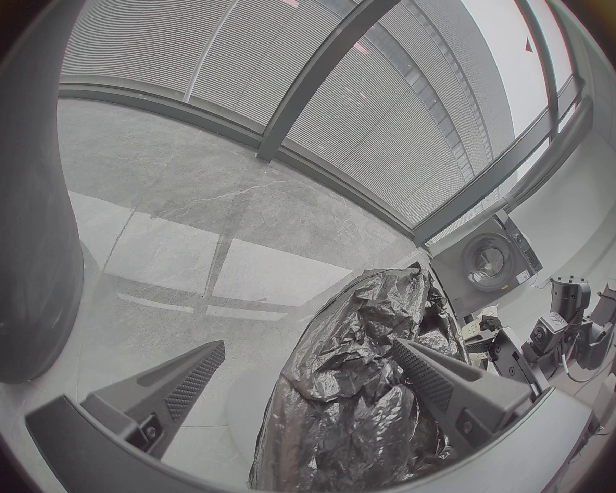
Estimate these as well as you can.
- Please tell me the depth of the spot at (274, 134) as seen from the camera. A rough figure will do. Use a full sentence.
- The spot at (274, 134) sits 0.64 meters from the camera.
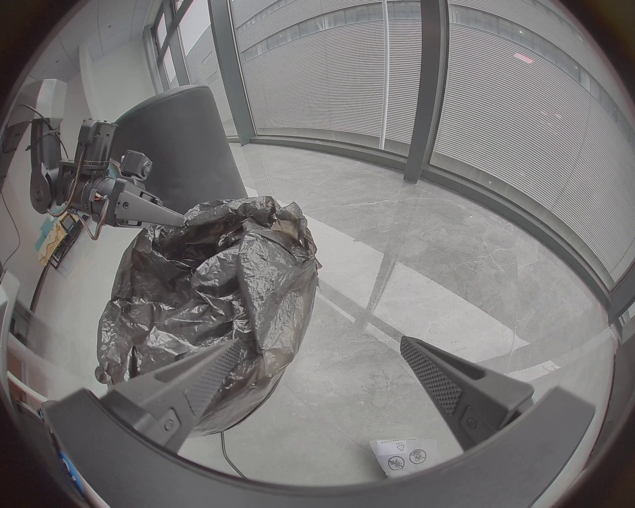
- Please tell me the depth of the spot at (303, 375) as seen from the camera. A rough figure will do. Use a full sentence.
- The spot at (303, 375) sits 0.28 meters from the camera.
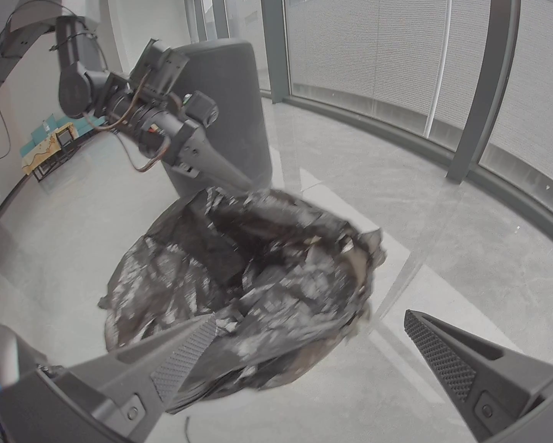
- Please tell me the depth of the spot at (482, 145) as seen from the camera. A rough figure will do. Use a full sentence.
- The spot at (482, 145) sits 0.45 meters from the camera.
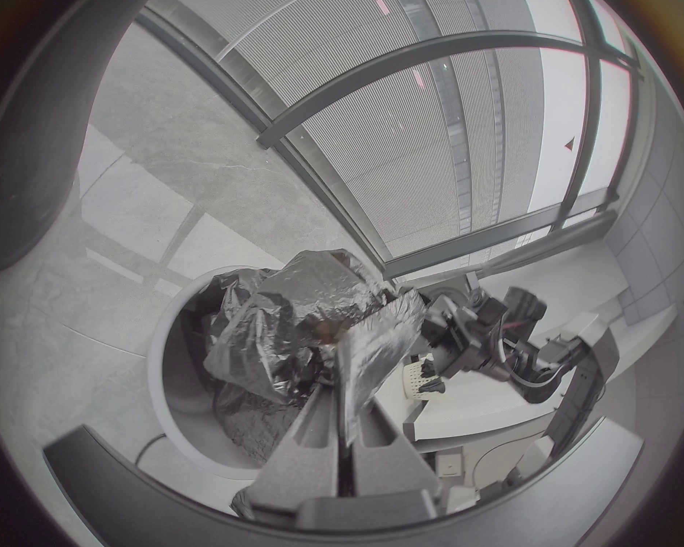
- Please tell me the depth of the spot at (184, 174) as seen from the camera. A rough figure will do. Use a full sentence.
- The spot at (184, 174) sits 0.35 meters from the camera.
